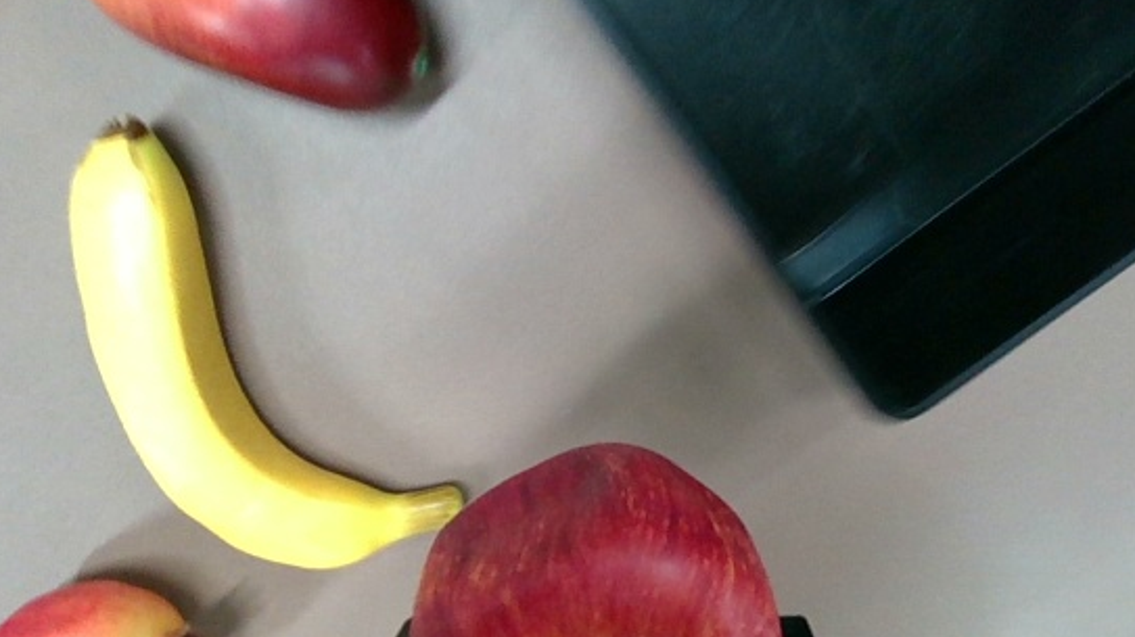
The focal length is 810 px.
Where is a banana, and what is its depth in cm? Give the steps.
Pixel: (285, 510)
Edge pixels: (69, 208), (365, 554)
Size in pixels = √((365 − 69)² + (554 − 208)²) = 455 px
Actual size ≈ 16.5 cm
Distance = focal length × actual size ÷ size in pixels = 810 × 16.5 ÷ 455 = 29.4 cm
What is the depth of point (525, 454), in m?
0.347
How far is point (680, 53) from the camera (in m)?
0.304
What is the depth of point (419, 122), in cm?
30.2
